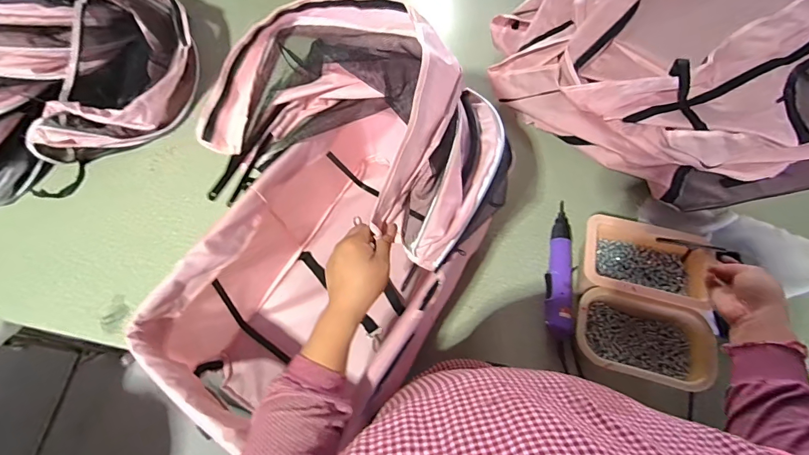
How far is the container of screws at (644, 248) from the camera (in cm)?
69.7
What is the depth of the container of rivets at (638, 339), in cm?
65.9
